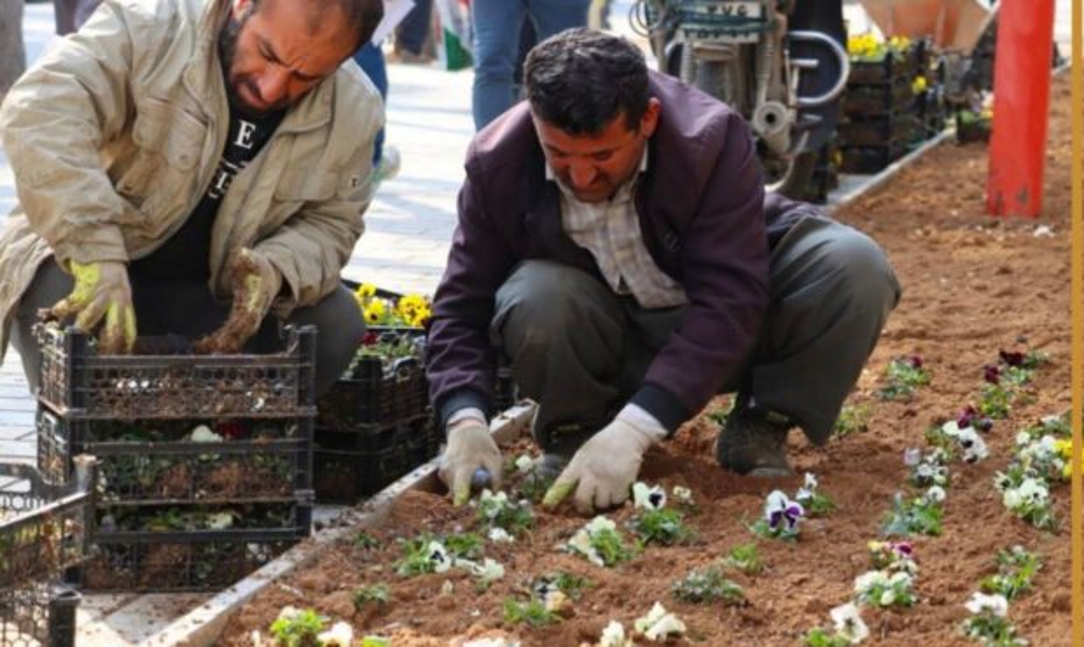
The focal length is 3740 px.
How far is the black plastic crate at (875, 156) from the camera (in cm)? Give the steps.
Edge pixels: (840, 156), (909, 150)
Real span ≈ 38.6 cm
Span in the image = √((909 - 840)² + (156 - 150)²) = 69 px
Depth = focal length × real span / span in the image = 3740 × 38.6 / 69 = 2092.2 cm
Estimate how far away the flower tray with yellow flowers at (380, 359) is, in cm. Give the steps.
Edge pixels: (366, 285), (366, 428)
Real span ≈ 37.0 cm
Span in the image = 428 - 285 = 143 px
Depth = focal length × real span / span in the image = 3740 × 37.0 / 143 = 967.7 cm
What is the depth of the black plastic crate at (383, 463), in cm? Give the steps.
Edge pixels: (313, 460), (438, 450)
Real span ≈ 32.0 cm
Span in the image = √((438 - 313)² + (460 - 450)²) = 125 px
Depth = focal length × real span / span in the image = 3740 × 32.0 / 125 = 957.4 cm
